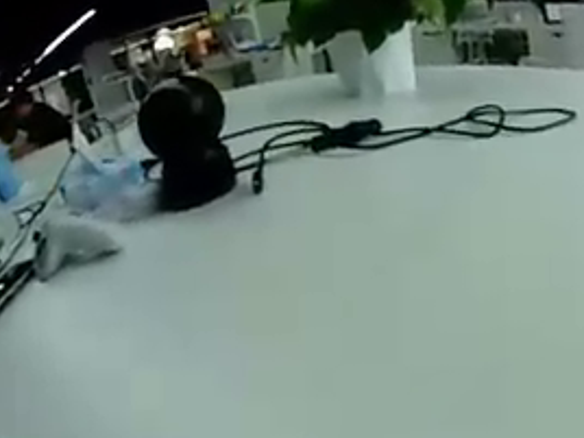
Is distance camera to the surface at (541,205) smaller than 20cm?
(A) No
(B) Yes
(A) No
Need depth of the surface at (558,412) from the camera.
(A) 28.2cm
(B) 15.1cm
(B) 15.1cm
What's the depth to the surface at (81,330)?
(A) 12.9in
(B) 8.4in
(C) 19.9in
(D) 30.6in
(A) 12.9in
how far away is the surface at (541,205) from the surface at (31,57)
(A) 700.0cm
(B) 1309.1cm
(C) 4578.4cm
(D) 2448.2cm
(A) 700.0cm
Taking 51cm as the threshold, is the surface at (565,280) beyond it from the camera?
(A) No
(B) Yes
(A) No
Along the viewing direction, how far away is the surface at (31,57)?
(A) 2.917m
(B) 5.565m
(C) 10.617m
(B) 5.565m
